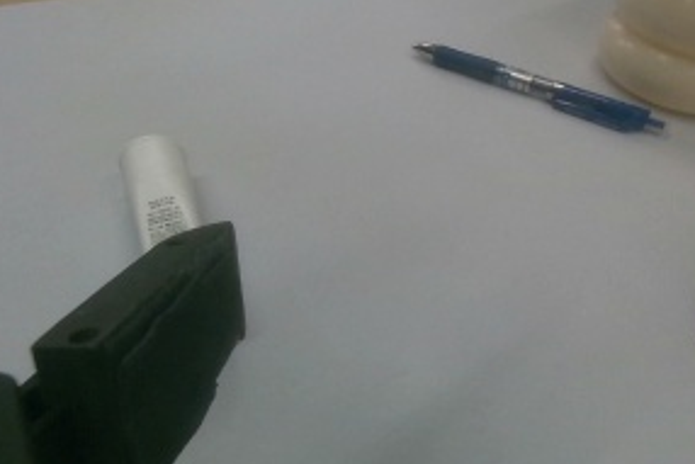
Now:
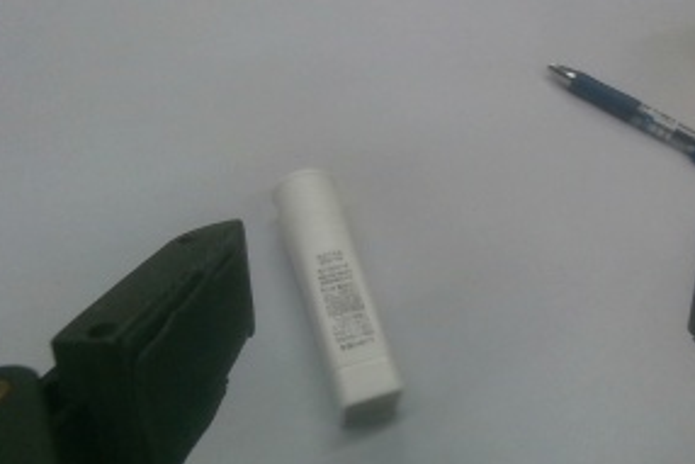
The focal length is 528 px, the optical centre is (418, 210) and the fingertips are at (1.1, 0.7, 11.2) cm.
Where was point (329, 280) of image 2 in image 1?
[158, 221]
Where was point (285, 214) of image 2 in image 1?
[127, 174]
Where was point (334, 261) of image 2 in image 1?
[165, 205]
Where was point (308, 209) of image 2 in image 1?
[146, 165]
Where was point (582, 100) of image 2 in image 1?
[447, 71]
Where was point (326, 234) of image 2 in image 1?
[162, 184]
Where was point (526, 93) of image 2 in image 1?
[394, 73]
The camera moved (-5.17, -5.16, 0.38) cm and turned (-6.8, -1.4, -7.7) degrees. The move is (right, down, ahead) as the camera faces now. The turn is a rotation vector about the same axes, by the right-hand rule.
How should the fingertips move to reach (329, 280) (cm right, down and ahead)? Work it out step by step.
Same point in image 1: (158, 221)
Lens distortion: small
With the camera's turn undone = (158, 221) rotated by (6.8, 1.4, 7.7) degrees = (177, 125)
Parallax in y = 125 − 280 = -155 px
Pixels from centre = 125 − 210 = -85 px
Depth = (focal length × move down − pixels from centre × move ahead) ÷ parallax = (528 × (-5.16) − (-85) × 0.38) ÷ (-155) = (-2724.48 − (-32.3)) ÷ (-155) = -2692.18 ÷ (-155) = 17.4 cm
Right of the camera = (x − centre x) × depth ÷ focal length = (329 − 418) × 17.4 ÷ 528 = -2.9 cm
Down from the camera = (y − centre y) × depth ÷ focal length = (280 − 210) × 17.4 ÷ 528 = 2.3 cm
Offset = (right, down, depth) − fingertips = (-2.9, 2.3, 17.4) − (1.1, 0.7, 11.2) = (-4.0, 1.6, 6.2) cm
Would closing now pinch that exact spot? no
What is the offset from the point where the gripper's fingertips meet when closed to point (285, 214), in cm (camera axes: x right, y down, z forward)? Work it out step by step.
Same point in image 1: (127, 174)
Lens distortion: small
With the camera's turn undone = (127, 174) rotated by (6.8, 1.4, 7.7) degrees = (150, 73)
Parallax in y = 73 − 214 = -141 px
Pixels from centre = 73 − 210 = -137 px
Depth = (focal length × move down − pixels from centre × move ahead) ÷ parallax = (528 × (-5.16) − (-137) × 0.38) ÷ (-141) = (-2724.48 − (-52.06)) ÷ (-141) = -2672.42 ÷ (-141) = 19.0 cm
Right of the camera = (x − centre x) × depth ÷ focal length = (285 − 418) × 19.0 ÷ 528 = -4.8 cm
Down from the camera = (y − centre y) × depth ÷ focal length = (214 − 210) × 19.0 ÷ 528 = 0.1 cm
Offset = (right, down, depth) − fingertips = (-4.8, 0.1, 19.0) − (1.1, 0.7, 11.2) = (-5.9, -0.6, 7.8) cm
Would closing now pinch that exact spot? no
